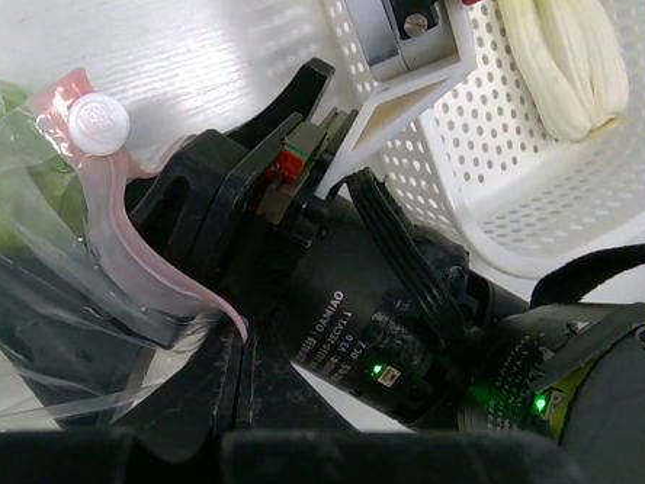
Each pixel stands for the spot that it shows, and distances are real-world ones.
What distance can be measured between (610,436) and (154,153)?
0.248m

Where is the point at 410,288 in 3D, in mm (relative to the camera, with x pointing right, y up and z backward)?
(25, -13, -163)

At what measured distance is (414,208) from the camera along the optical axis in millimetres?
341

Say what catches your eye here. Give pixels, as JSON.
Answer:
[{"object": "slider", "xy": [99, 125]}]

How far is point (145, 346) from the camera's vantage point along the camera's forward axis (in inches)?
6.23

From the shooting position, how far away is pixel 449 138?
378 mm

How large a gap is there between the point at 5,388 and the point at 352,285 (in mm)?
199

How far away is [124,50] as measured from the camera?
0.285 m

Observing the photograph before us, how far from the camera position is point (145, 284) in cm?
14.3

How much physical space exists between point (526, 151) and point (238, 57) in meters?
0.214

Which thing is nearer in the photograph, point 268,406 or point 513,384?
point 268,406

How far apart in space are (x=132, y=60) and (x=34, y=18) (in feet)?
0.162

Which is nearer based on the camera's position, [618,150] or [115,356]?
[115,356]

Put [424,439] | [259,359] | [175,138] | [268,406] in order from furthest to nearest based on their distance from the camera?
[175,138]
[259,359]
[268,406]
[424,439]

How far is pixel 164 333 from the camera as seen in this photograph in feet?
0.497

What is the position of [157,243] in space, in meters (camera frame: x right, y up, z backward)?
(-0.043, 0.000, -0.146)

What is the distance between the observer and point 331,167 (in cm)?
15.4

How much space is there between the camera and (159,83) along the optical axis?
29.4cm
